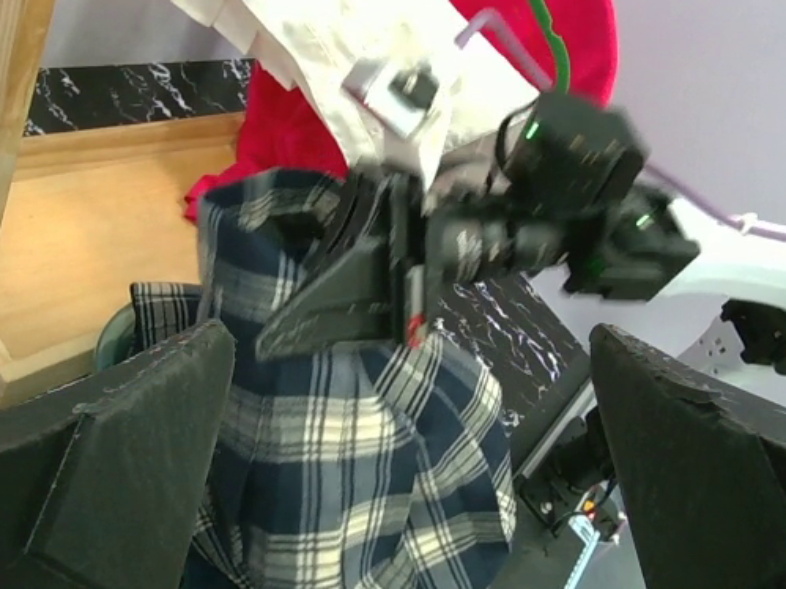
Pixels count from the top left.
Operator: Tell me which way, left or right, the TCP should go for the plaid cloth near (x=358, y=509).
Options: left | right
Robot: left
Operator: Estimate the camera's range to the plaid cloth.
Options: 0.376 m | 0.193 m | 0.100 m | 0.051 m
Robot: 0.376 m
